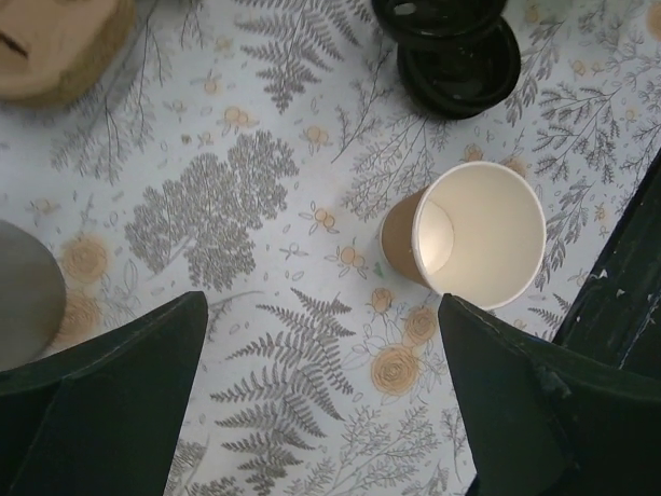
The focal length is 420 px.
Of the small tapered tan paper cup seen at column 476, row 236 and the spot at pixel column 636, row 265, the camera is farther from the spot at pixel column 636, row 265.
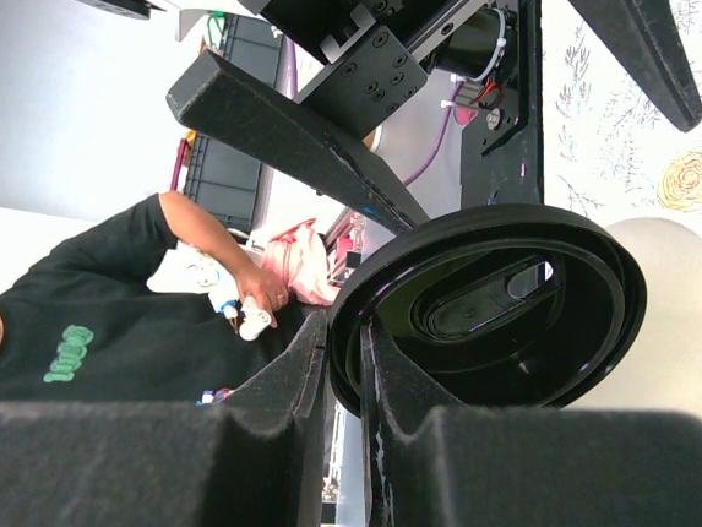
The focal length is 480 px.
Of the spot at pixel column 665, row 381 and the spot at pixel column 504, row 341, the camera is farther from the spot at pixel column 665, row 381.
